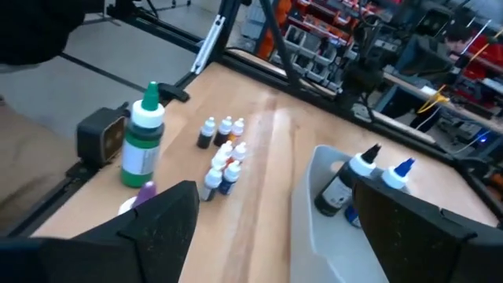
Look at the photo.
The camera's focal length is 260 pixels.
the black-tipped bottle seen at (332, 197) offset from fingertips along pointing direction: 191 millimeters
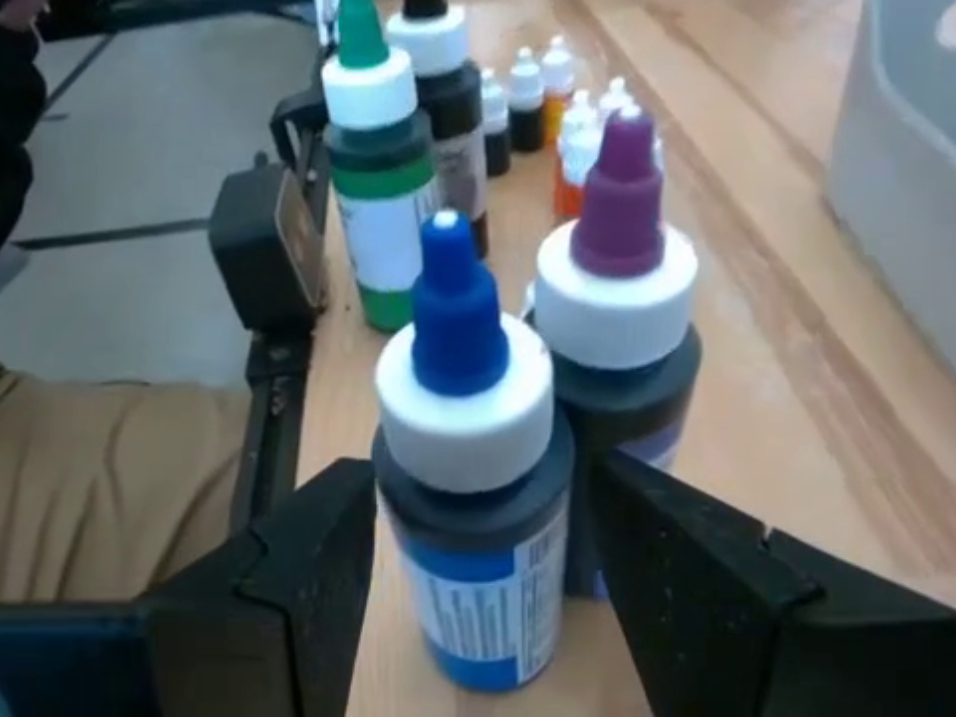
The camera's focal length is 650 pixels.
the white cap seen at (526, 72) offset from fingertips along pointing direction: 243 millimeters
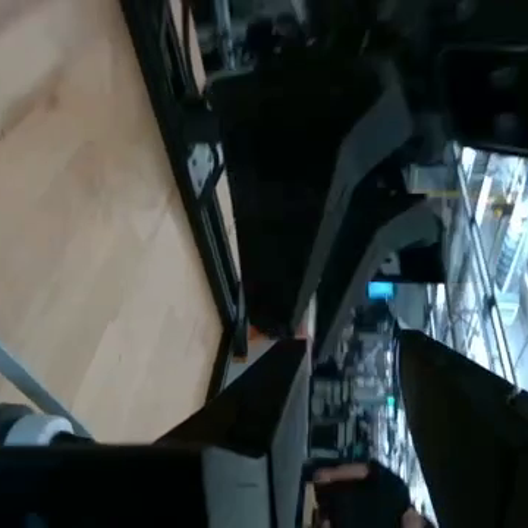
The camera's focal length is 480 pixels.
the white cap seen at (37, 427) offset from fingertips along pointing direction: 62 millimeters
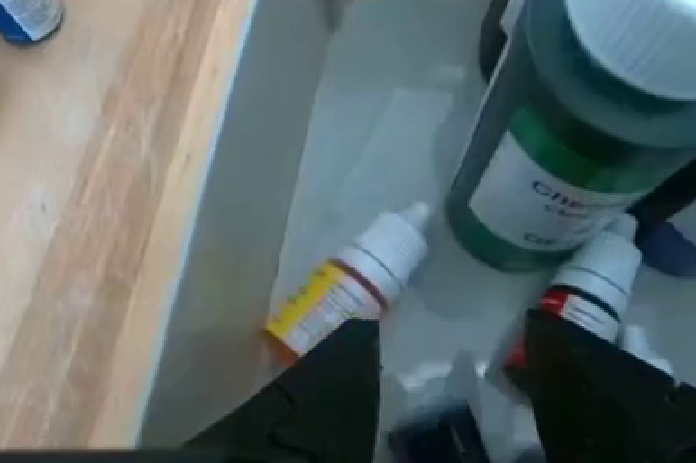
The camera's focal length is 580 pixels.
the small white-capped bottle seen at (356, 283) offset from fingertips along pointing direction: 19 millimeters
